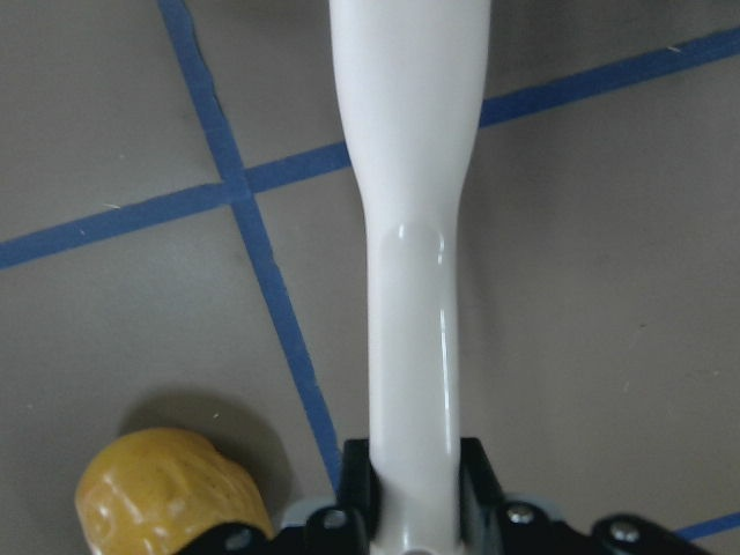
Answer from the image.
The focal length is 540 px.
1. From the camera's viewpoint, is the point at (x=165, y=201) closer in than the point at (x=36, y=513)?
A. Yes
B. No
A. Yes
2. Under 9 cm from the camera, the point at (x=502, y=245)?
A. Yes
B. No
B. No
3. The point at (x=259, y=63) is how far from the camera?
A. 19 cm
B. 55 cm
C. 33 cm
A. 19 cm
